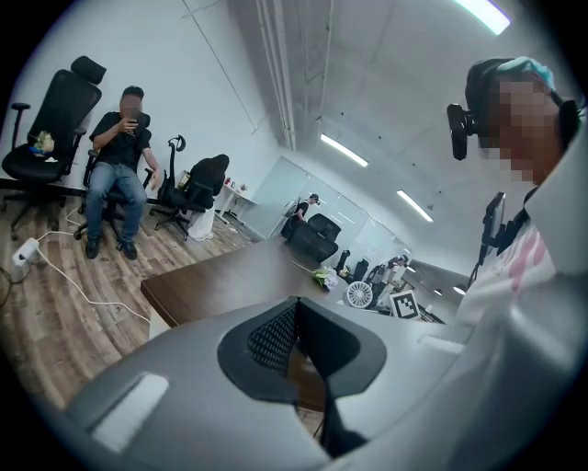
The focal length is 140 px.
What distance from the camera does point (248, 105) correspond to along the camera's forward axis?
198.9 cm

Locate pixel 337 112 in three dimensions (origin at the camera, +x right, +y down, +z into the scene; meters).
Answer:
(1.028, -2.929, 2.739)

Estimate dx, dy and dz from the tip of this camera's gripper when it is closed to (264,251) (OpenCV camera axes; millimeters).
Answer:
(-170, 51, 581)

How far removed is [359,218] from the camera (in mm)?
3959

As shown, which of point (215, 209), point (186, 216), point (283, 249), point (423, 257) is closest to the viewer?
point (283, 249)

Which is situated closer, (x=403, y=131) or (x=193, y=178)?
(x=193, y=178)

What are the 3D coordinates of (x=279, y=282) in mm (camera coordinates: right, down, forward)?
(-61, 195, 500)

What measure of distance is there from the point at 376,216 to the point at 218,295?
458.3 centimetres

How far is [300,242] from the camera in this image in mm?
1386

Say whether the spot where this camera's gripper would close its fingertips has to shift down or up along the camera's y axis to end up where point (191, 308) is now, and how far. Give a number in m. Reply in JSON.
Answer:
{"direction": "down", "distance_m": 0.082}

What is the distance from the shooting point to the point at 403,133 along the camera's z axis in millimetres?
2156

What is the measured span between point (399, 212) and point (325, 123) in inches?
138.61

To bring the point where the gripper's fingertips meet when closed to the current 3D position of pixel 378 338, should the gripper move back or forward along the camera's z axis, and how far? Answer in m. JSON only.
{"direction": "back", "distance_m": 0.050}

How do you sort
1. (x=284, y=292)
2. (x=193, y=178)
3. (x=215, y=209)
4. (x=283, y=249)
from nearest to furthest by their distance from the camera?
(x=284, y=292)
(x=283, y=249)
(x=193, y=178)
(x=215, y=209)

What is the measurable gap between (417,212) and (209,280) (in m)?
5.688

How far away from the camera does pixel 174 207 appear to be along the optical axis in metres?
1.410

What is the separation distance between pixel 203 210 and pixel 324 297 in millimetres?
1777

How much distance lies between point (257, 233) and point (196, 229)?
2.318m

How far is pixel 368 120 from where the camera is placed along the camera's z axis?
7.994ft

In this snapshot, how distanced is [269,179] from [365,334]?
4.341 m

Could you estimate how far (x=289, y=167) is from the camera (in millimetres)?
4001

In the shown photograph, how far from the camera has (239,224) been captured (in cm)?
370.8

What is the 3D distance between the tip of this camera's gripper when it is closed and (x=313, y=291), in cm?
55.7

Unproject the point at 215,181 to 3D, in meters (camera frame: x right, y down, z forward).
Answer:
(-1.040, -0.638, 1.590)

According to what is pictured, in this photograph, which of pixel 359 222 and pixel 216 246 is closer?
pixel 216 246

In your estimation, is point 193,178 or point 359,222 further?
point 359,222

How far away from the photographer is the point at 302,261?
3.254ft
